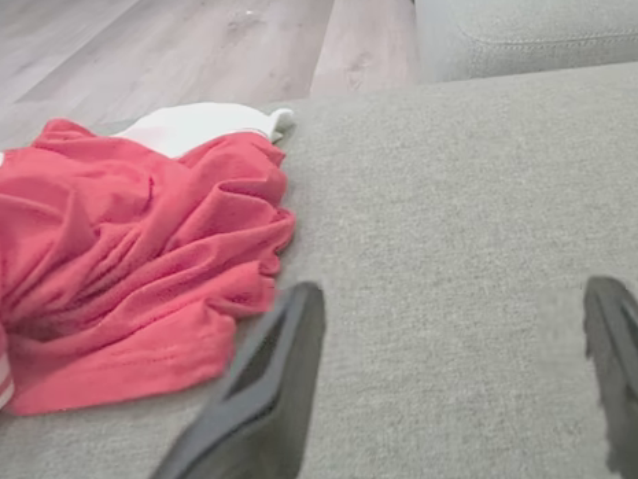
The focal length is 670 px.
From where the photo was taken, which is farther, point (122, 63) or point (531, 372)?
point (122, 63)

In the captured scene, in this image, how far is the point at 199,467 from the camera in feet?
0.243

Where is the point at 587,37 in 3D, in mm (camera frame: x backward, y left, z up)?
(-654, -275, 210)

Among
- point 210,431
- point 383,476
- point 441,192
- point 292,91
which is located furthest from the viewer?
point 292,91

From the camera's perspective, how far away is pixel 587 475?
0.198 m

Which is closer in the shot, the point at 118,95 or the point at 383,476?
the point at 383,476

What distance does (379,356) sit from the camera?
0.832ft

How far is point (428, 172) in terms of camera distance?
35.7 cm

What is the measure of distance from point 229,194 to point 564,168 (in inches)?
6.59

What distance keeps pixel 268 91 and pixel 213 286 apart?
4.582 feet

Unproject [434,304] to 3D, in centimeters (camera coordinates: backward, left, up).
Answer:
(-27.0, -4.7, -2.6)

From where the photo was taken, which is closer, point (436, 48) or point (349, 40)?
point (436, 48)

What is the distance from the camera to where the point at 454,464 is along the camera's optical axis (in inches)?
8.35

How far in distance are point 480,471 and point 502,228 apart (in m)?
0.126

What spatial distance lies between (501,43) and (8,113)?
141.6 cm

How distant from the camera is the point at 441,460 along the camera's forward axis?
0.705 ft

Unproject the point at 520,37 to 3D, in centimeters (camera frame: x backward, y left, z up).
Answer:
(-67.5, -20.9, 21.2)

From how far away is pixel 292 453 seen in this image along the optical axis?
0.088 metres

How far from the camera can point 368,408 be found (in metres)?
0.237

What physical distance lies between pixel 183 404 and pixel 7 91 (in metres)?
1.863

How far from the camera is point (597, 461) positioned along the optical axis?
201mm

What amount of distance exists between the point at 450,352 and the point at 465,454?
44 millimetres

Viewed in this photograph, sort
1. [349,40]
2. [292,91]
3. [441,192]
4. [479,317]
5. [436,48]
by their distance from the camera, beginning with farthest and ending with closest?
[349,40] → [292,91] → [436,48] → [441,192] → [479,317]
